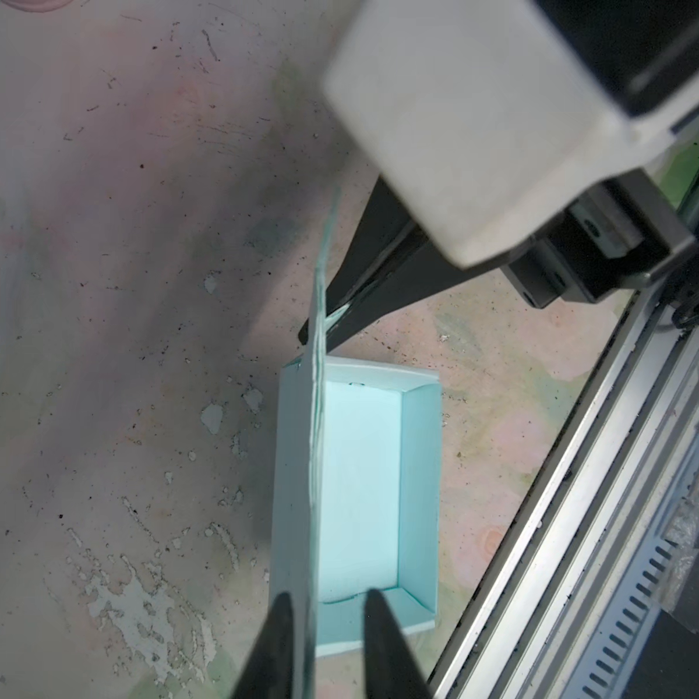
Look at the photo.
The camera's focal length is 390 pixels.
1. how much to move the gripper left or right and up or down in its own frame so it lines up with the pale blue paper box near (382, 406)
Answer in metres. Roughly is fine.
right by 0.04 m and down by 0.06 m
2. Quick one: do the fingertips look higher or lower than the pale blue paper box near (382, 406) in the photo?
lower
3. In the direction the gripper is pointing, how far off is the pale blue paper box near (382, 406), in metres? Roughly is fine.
0.19 m
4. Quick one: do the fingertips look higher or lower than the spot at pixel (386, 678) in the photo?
higher
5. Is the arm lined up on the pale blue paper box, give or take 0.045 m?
no
